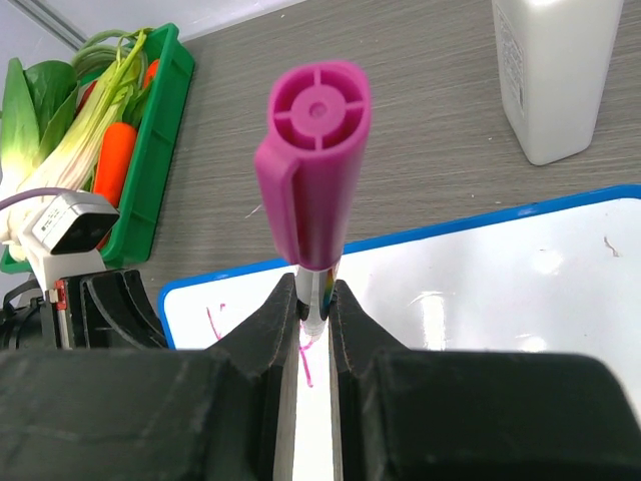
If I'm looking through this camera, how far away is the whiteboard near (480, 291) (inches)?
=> 7.6in from the camera.
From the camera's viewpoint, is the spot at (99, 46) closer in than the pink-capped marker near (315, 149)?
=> no
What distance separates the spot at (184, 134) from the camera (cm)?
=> Approximately 56.2cm.
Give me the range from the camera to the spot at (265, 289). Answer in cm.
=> The spot at (265, 289) sits about 24.7cm away.
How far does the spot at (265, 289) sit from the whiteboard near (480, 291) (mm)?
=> Around 126mm, point to point.
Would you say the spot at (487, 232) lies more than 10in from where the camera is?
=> no
